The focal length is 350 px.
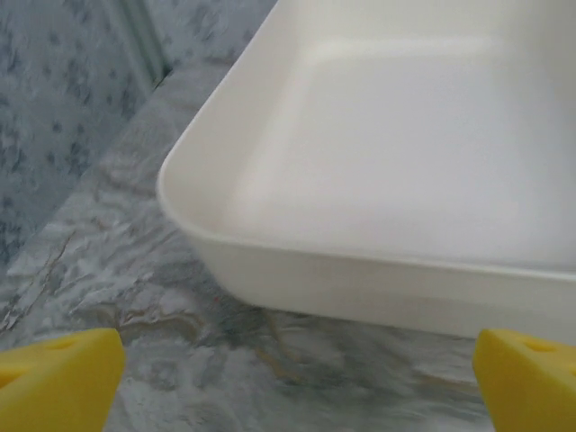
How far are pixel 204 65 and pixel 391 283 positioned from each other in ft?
1.333

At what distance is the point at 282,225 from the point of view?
24.1cm

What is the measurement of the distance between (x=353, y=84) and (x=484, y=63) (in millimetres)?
133

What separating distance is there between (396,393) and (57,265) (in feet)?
0.764

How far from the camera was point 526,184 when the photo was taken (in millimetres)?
239

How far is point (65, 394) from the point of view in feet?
0.240

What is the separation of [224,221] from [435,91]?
241 mm

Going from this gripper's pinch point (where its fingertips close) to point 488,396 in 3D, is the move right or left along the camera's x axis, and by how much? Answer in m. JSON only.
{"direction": "right", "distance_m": 0.048}

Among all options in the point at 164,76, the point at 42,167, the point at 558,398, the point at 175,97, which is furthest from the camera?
the point at 164,76

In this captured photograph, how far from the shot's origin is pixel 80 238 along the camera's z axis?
260mm

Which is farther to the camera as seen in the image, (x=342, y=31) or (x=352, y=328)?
(x=342, y=31)

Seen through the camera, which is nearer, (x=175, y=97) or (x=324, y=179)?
(x=324, y=179)

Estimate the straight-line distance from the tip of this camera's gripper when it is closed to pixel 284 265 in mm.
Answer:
56

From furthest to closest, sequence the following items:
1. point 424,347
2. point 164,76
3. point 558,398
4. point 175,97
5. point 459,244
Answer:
1. point 164,76
2. point 175,97
3. point 459,244
4. point 424,347
5. point 558,398

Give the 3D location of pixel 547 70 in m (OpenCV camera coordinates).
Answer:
(0.225, -0.129, 0.308)

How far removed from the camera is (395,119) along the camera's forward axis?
0.311m

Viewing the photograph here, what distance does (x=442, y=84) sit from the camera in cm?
34.1

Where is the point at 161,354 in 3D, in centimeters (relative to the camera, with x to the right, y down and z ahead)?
(-7.2, 7.5, 19.2)

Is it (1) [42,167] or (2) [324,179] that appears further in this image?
(1) [42,167]

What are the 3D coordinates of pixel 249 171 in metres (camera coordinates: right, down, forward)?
(-0.032, -0.034, 0.265)

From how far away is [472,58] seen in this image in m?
0.362

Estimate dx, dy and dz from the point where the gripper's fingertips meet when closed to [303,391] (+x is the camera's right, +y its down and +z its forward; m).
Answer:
(0.004, 0.051, 0.079)

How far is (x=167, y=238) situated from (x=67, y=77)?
0.250 meters

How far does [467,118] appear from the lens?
298 mm

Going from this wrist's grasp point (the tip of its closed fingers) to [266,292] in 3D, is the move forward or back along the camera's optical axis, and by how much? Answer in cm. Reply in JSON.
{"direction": "forward", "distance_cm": 8.2}

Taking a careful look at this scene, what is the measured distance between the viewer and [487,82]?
13.09 inches

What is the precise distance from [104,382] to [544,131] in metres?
0.324
